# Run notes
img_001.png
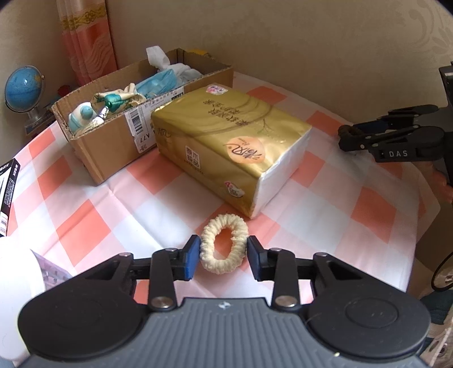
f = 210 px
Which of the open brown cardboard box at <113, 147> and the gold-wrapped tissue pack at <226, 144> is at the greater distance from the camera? open brown cardboard box
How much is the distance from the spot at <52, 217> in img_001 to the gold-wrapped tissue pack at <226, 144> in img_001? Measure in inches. 8.4
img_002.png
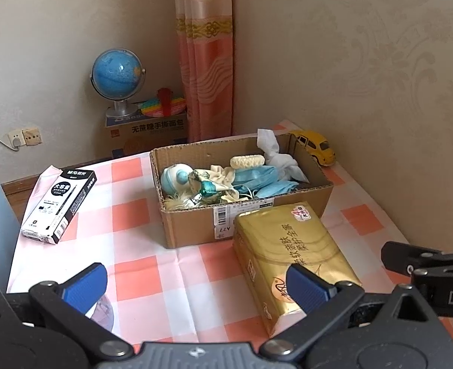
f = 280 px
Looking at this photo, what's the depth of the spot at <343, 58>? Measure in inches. 17.2
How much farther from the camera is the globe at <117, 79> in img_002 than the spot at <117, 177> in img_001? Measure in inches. 29.0
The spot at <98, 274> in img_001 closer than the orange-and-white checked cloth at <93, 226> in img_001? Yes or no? Yes.
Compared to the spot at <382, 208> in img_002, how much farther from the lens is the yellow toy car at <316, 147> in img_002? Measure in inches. 3.0
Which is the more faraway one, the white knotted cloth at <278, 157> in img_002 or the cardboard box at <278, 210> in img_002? white knotted cloth
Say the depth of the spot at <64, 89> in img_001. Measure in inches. 29.8
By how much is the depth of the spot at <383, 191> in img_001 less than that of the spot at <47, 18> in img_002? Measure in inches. 24.8
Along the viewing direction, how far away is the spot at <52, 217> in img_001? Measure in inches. 7.2
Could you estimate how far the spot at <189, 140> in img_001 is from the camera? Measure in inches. 6.9
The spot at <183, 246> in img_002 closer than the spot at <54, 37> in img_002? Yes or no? Yes.
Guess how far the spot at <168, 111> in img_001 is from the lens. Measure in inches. 7.5
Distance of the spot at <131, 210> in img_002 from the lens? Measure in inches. 15.8
